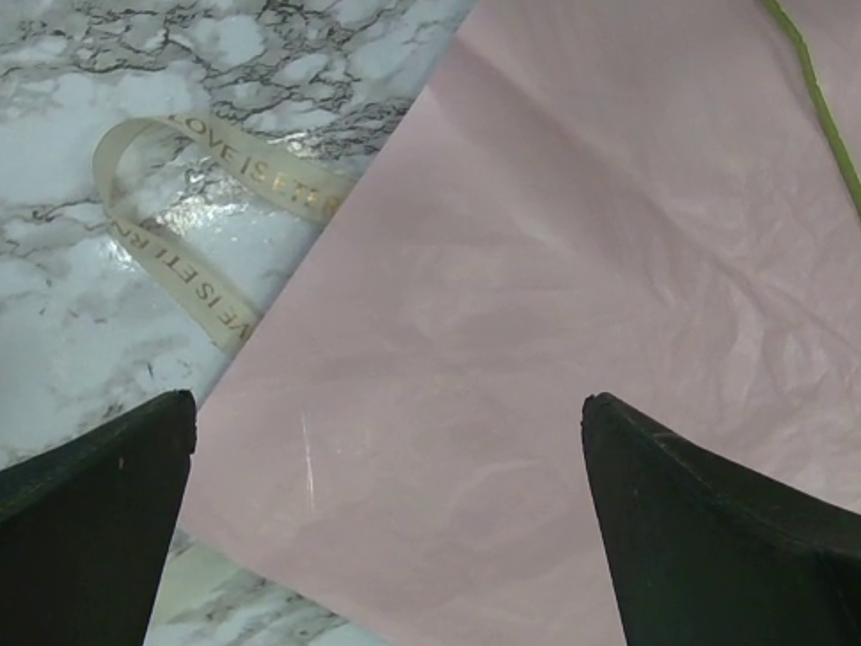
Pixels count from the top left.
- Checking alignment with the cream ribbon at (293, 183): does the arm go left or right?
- Left.
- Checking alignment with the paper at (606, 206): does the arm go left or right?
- Right.
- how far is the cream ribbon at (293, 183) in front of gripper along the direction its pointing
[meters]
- About 0.175 m.
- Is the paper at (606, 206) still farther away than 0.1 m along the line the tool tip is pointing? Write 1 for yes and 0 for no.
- 1
